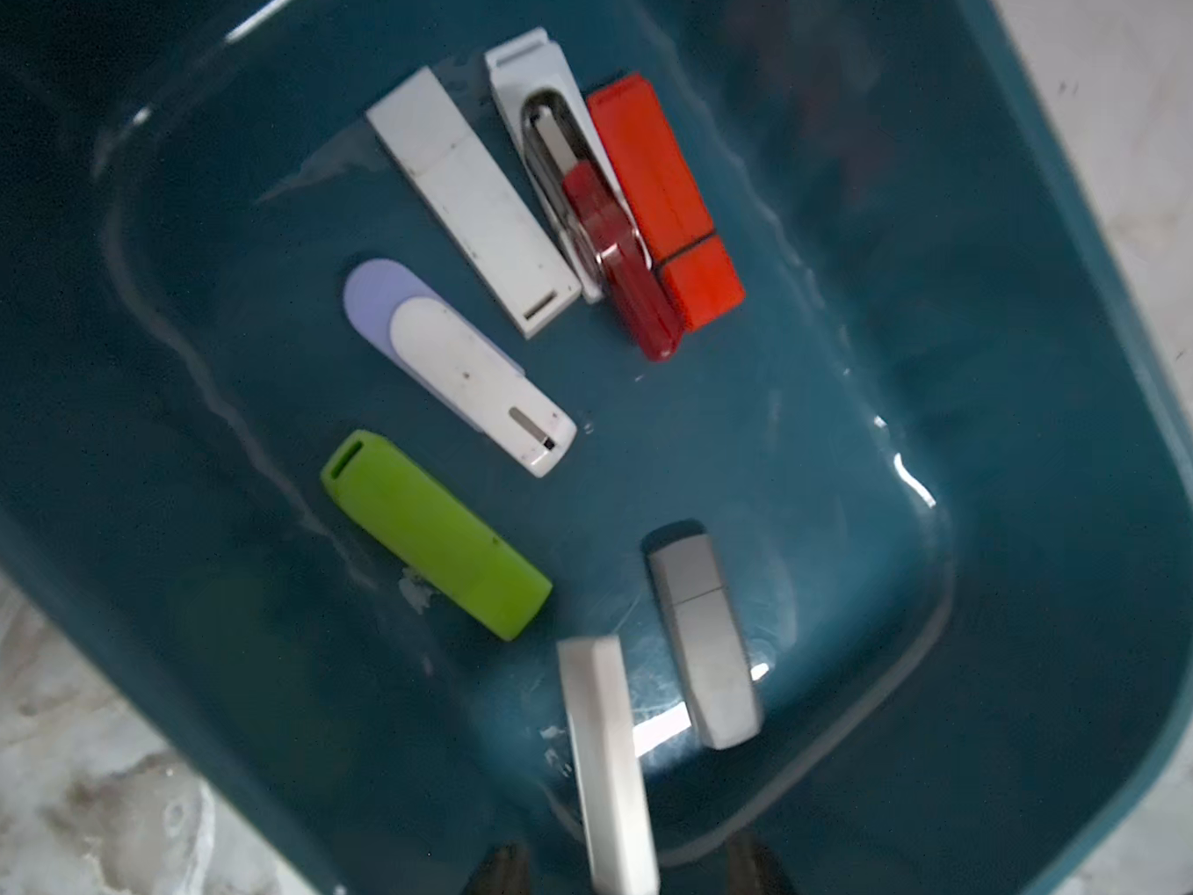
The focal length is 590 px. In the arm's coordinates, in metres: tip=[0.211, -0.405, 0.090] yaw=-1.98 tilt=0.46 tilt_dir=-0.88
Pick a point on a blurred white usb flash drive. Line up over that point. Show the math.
Blurred white usb flash drive: at (610, 774)
Going straight down, the gripper lands at: (603, 780)
Gap right in the picture ≈ 0.002 m
Gap up in the picture ≈ 0.001 m
Picture right, in the arm's axes = (cos(yaw), sin(yaw)) = (cos(-1.98), sin(-1.98)) = (-0.398, -0.917)
Picture up, in the arm's axes = (-sin(yaw), cos(yaw)) = (0.917, -0.398)
Move = gap right × picture right + gap up × picture up = 0.002 × (-0.398, -0.917) + 0.001 × (0.917, -0.398) = (0.000, -0.002) m
Target = tip + move = (0.211, -0.405) + (0.000, -0.002) = (0.211, -0.407) m
Length of the move = √(0.000² + (-0.002)²) = 0.002 m
Lined up to begin with (within 0.02 m)? 0.002 < 0.02, so yes
